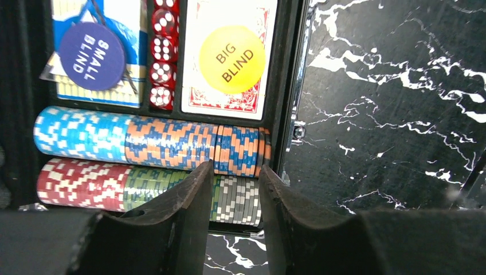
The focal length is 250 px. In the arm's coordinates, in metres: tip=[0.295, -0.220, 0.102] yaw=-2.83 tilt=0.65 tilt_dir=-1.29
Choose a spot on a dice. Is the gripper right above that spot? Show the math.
Dice: at (164, 17)
Where the gripper would land: (233, 153)
Error right in the picture ≈ -0.050 m
Error up in the picture ≈ 0.098 m
Picture right, in the arm's axes = (cos(yaw), sin(yaw)) = (cos(-2.83), sin(-2.83)) = (-0.952, -0.307)
Picture up, in the arm's axes = (-sin(yaw), cos(yaw)) = (0.307, -0.952)
Move = error right · picture right + error up · picture up = -0.050 · (-0.952, -0.307) + 0.098 · (0.307, -0.952) = (0.078, -0.078) m
Target = tip + move = (0.295, -0.220) + (0.078, -0.078) = (0.373, -0.298) m
Distance to move = √(0.078² + (-0.078)²) = 0.110 m
Lined up (within 0.02 m)? 0.110 ≥ 0.02, so no
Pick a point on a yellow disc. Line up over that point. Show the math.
Yellow disc: at (231, 54)
Where the gripper would land: (233, 153)
Error right in the picture ≈ -0.001 m
Error up in the picture ≈ 0.071 m
Picture right, in the arm's axes = (cos(yaw), sin(yaw)) = (cos(-2.83), sin(-2.83)) = (-0.952, -0.307)
Picture up, in the arm's axes = (-sin(yaw), cos(yaw)) = (0.307, -0.952)
Move = error right · picture right + error up · picture up = -0.001 · (-0.952, -0.307) + 0.071 · (0.307, -0.952) = (0.023, -0.067) m
Target = tip + move = (0.295, -0.220) + (0.023, -0.067) = (0.318, -0.287) m
Distance to move = √(0.023² + (-0.067)²) = 0.071 m
Already lined up (within 0.02 m)? 0.071 ≥ 0.02, so no
